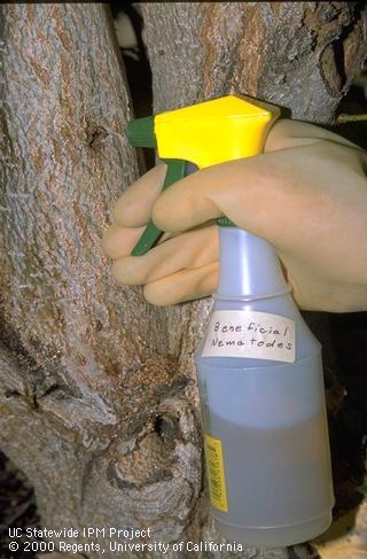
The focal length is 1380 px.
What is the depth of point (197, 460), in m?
0.908
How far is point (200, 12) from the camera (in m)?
0.860
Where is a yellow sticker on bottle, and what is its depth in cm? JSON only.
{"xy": [216, 473], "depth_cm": 82.9}
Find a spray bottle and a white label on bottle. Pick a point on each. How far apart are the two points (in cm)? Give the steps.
Spray bottle: at (251, 350), depth ~ 79.0 cm
White label on bottle: at (250, 335), depth ~ 79.1 cm
Offset across the image ~ 0.9 cm
Depth offset = 79.1 - 79.0 = 0.1 cm
Straight-line distance = sqrt(offset across the image**2 + depth offset**2) = sqrt(0.9**2 + 0.1**2) = 0.9 cm
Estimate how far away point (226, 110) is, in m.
0.780
